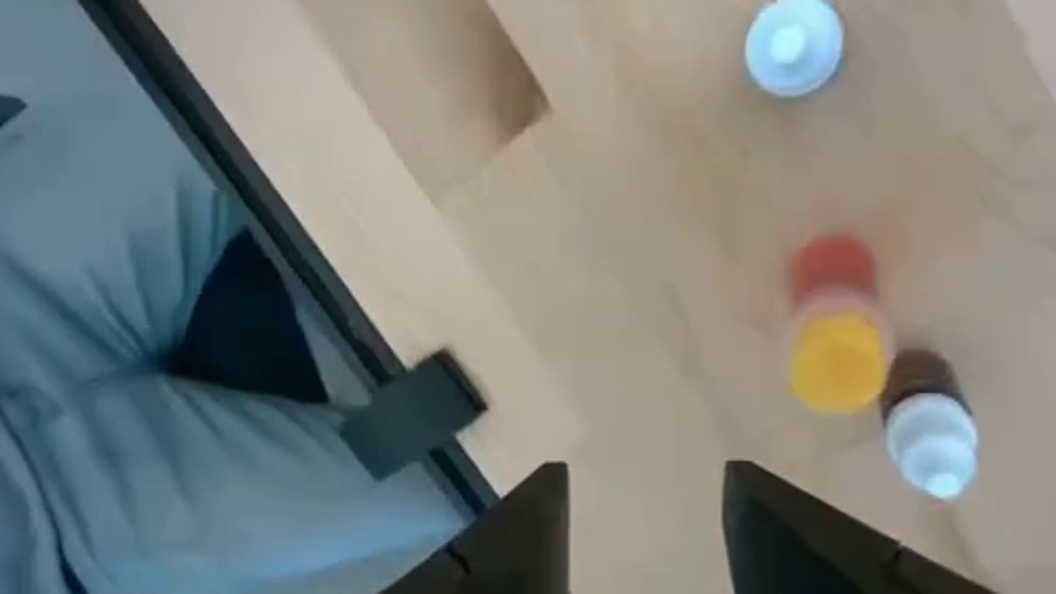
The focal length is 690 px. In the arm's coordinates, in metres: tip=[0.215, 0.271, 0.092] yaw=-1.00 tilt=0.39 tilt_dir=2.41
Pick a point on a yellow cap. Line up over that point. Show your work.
Yellow cap: pixel (839, 366)
Going straight down, the gripper lands at: (743, 302)
Offset right in the picture ≈ 0.026 m
Offset up in the picture ≈ 0.012 m (as if seen from straight overhead; perspective puts the point's pixel below the landing spot)
Picture right, in the arm's axes = (cos(yaw), sin(yaw)) = (cos(-1.00), sin(-1.00)) = (0.540, -0.841)
Picture up, in the arm's axes = (-sin(yaw), cos(yaw)) = (0.841, 0.540)
Move = offset right * picture right + offset up * picture up = 0.026 * (0.540, -0.841) + 0.012 * (0.841, 0.540) = (0.024, -0.015) m
Goal = tip + move = (0.215, 0.271) + (0.024, -0.015) = (0.239, 0.256) m
Distance to move = sqrt(0.024^2 + (-0.015)^2) = 0.028 m
Already lined up (within 0.02 m)? 0.028 >= 0.02, so no
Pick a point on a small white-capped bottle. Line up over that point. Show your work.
Small white-capped bottle: pixel (793, 47)
Going straight down, the gripper lands at: (743, 302)
Offset right in the picture ≈ 0.009 m
Offset up in the picture ≈ 0.063 m
Picture right, in the arm's axes = (cos(yaw), sin(yaw)) = (cos(-1.00), sin(-1.00)) = (0.540, -0.841)
Picture up, in the arm's axes = (-sin(yaw), cos(yaw)) = (0.841, 0.540)
Move = offset right * picture right + offset up * picture up = 0.009 * (0.540, -0.841) + 0.063 * (0.841, 0.540) = (0.058, 0.026) m
Goal = tip + move = (0.215, 0.271) + (0.058, 0.026) = (0.273, 0.297) m
Distance to move = sqrt(0.058^2 + 0.026^2) = 0.064 m
Already lined up (within 0.02 m)? 0.064 >= 0.02, so no
